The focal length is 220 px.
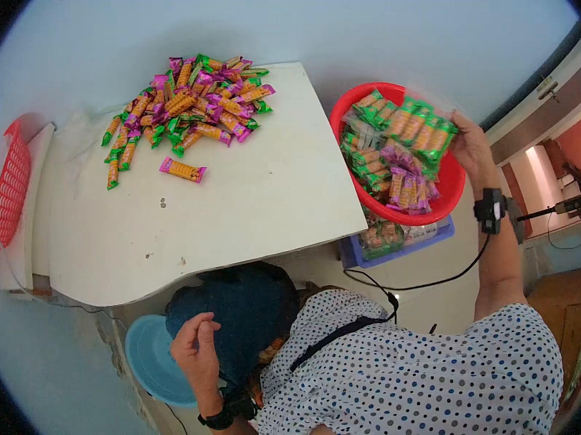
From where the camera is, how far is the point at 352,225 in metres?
0.356

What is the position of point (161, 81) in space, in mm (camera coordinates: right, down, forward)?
(-247, -254, 312)

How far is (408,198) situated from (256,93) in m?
0.379

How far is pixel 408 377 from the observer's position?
0.493 ft

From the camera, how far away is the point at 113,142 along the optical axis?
365 mm

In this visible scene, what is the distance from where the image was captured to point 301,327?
395mm

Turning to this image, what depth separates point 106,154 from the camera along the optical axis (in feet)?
1.185

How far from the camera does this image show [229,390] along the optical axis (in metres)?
0.380

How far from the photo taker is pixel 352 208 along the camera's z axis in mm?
363

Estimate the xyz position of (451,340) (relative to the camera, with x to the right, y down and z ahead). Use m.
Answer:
(0.172, 0.135, 0.166)

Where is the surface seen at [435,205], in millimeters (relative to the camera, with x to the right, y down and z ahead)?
(339, -26, 443)

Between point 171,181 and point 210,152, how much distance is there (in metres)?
0.090

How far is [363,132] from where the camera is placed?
48.1cm

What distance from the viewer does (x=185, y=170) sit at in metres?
0.350
